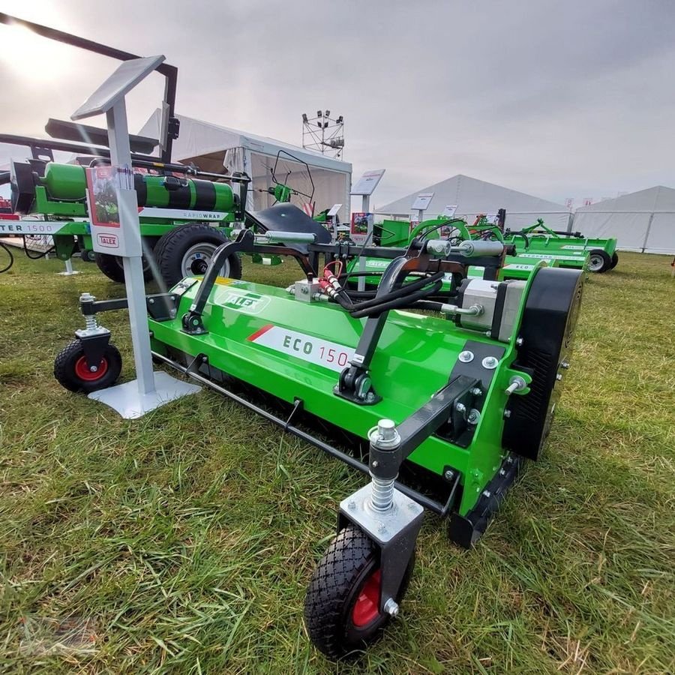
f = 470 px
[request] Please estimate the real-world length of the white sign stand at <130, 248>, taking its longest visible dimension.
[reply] 1.21 m.
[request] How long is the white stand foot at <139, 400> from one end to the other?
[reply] 0.43 m.
